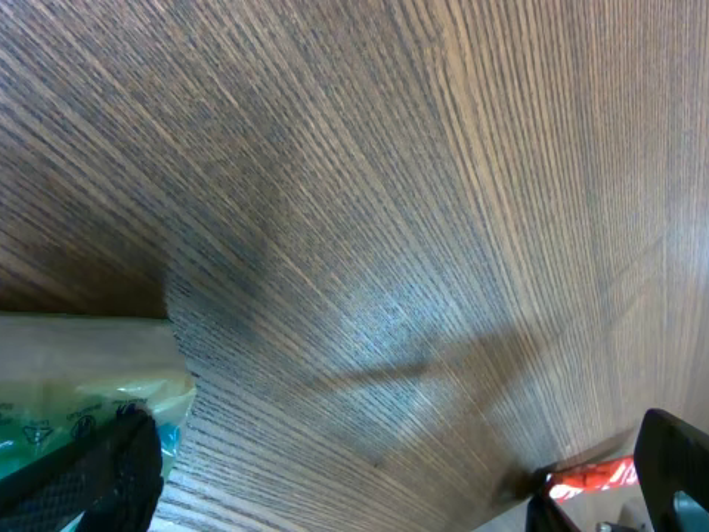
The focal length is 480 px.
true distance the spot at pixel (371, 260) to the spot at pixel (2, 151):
9 cm
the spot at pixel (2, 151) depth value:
9 cm
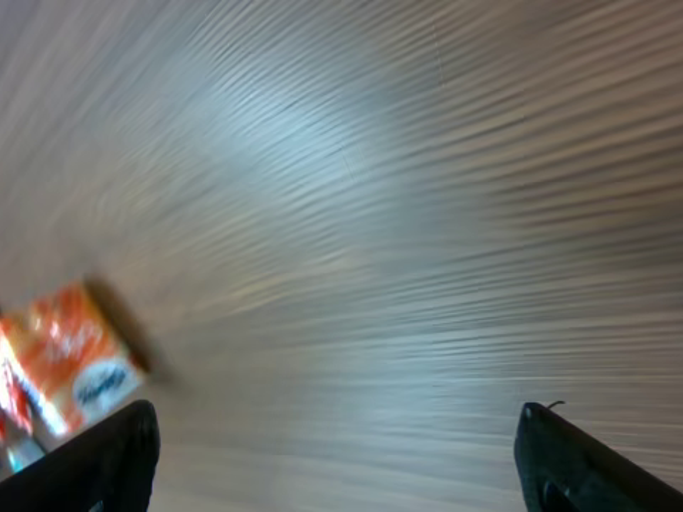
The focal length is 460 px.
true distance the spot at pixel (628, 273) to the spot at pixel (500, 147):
4 cm
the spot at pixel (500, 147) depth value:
12 cm
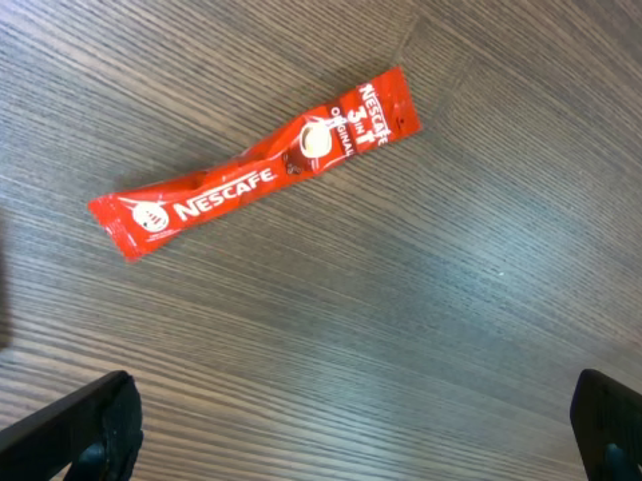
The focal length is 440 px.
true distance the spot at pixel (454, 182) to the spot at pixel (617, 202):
12 cm
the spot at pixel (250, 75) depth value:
20 cm
